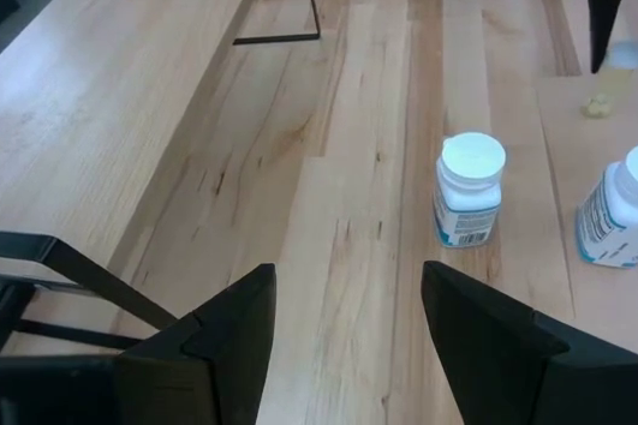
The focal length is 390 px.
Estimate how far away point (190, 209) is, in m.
0.374
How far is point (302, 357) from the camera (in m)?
0.280
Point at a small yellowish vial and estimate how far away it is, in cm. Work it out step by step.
Position in the image: (625, 59)
Endpoints: (597, 117), (632, 41)
Apparent size = √((632 - 597)² + (117 - 41)²) = 84 px
Real size ≈ 6.6 cm
Distance from the camera = focal length · real size / apparent size = 390 · 6.6 / 84 = 30.6 cm
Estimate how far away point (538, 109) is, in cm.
36.3
